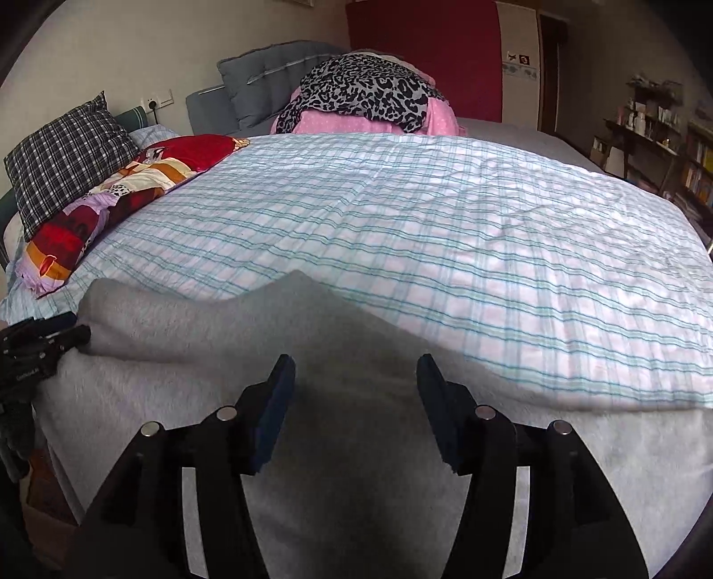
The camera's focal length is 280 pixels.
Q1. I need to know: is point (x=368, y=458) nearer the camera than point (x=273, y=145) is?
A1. yes

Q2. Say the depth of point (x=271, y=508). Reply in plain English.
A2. Looking through the camera, point (x=271, y=508) is about 96mm away.

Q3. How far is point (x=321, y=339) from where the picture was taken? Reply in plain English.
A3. The estimated depth of point (x=321, y=339) from the camera is 170mm.

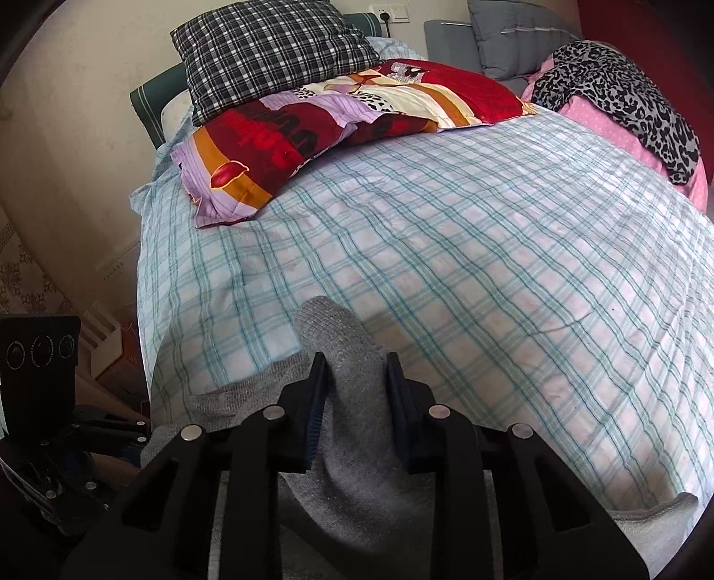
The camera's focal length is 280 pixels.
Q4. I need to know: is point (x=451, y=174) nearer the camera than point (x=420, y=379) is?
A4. no

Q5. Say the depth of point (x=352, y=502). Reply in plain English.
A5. Looking through the camera, point (x=352, y=502) is about 88mm away.

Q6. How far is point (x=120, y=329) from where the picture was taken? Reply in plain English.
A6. The estimated depth of point (x=120, y=329) from the camera is 758mm.

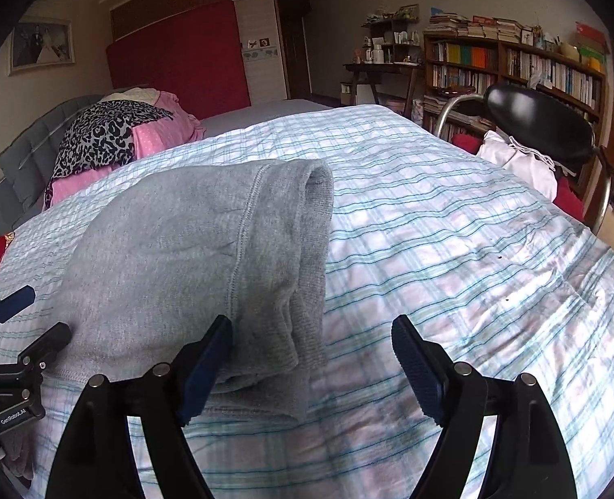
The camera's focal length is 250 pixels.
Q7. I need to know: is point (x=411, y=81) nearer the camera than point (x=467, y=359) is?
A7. no

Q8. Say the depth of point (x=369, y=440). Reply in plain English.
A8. Looking through the camera, point (x=369, y=440) is about 94mm away.

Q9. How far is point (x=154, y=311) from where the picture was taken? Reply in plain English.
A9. The estimated depth of point (x=154, y=311) from the camera is 136mm.

